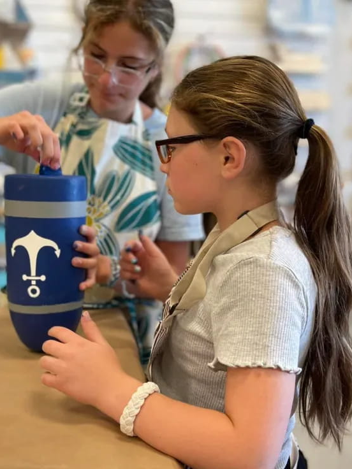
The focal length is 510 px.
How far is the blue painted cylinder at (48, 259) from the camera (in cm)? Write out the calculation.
Endpoints: (41, 166), (41, 351)
True span ≈ 31.5 cm
Span in pixels = 351 − 166 = 185 px
Distance from the camera = focal length × true span ÷ span in pixels = 510 × 31.5 ÷ 185 = 86.8 cm
